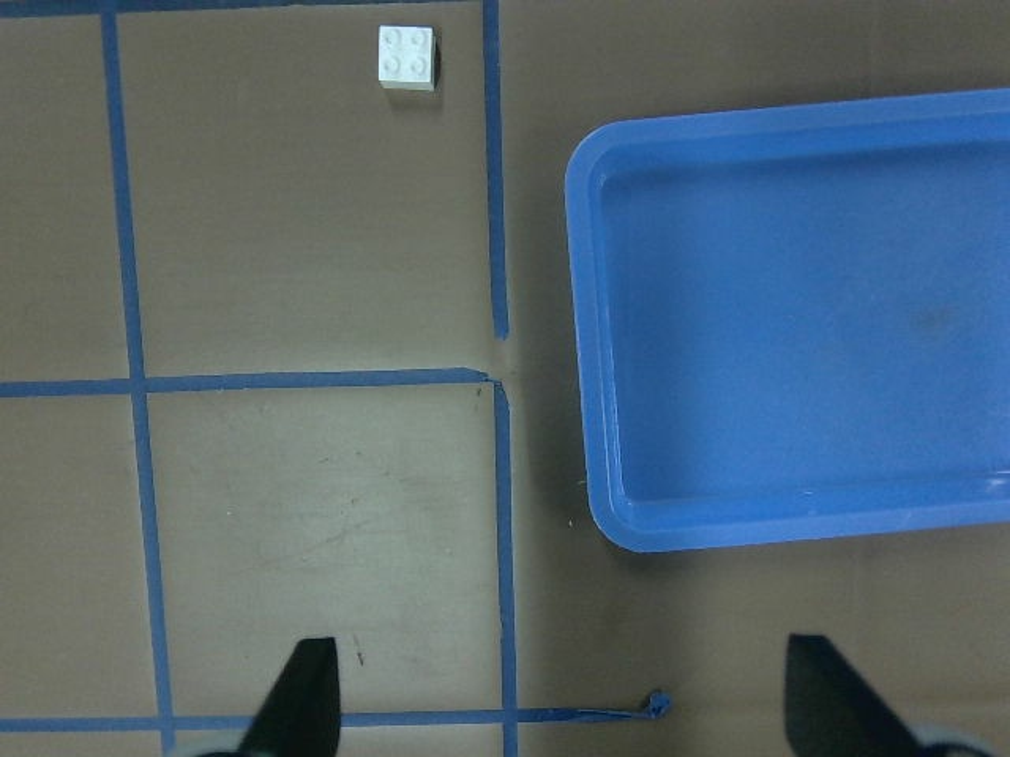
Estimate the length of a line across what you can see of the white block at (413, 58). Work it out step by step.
Real span ≈ 3.4 cm
Edge pixels: (379, 58), (434, 58)
Span in the image = 434 - 379 = 55 px
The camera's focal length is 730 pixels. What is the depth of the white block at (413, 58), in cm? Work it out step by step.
Distance = focal length · real span / span in the image = 730 · 3.4 / 55 = 45.1 cm
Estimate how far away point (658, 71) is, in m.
0.46
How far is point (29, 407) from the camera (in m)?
0.49
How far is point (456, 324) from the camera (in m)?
0.48
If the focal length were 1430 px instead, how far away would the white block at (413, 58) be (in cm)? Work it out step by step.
Distance = focal length · real span / span in the image = 1430 · 3.4 / 55 = 88.4 cm
